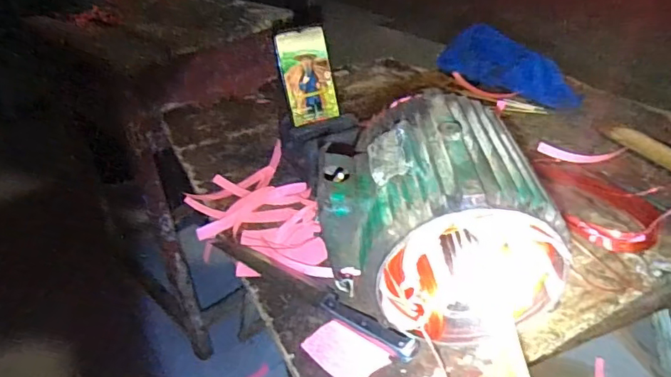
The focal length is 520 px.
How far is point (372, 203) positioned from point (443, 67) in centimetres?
63.6

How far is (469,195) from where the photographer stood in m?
0.41

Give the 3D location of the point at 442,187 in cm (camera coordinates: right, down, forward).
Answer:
(8.9, -0.1, 43.5)

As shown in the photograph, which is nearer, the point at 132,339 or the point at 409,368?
the point at 409,368

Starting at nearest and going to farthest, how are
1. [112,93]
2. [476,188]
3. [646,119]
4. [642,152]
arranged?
[476,188] → [642,152] → [646,119] → [112,93]

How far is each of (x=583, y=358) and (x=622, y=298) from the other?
2.369 feet

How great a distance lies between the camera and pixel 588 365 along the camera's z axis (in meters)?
1.16

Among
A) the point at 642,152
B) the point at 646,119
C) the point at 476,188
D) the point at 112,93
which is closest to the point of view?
the point at 476,188

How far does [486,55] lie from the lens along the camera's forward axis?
0.99m

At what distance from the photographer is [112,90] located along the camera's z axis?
3.343ft

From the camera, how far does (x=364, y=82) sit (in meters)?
1.05

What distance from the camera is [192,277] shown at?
119.5 cm

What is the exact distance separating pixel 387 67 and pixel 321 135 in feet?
1.45

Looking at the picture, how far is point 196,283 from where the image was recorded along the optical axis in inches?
47.86

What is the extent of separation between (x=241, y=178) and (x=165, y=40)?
1.098 feet

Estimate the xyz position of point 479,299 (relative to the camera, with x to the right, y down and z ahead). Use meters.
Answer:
(0.144, 0.112, 0.526)

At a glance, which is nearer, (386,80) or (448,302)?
(448,302)

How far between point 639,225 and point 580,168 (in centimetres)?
12.0

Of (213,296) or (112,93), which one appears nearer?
(112,93)

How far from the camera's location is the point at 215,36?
97.8 centimetres

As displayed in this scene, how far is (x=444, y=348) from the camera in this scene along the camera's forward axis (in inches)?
20.04

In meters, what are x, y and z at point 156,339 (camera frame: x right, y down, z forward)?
(-0.437, 0.370, 1.276)

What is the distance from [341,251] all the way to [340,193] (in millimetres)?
60
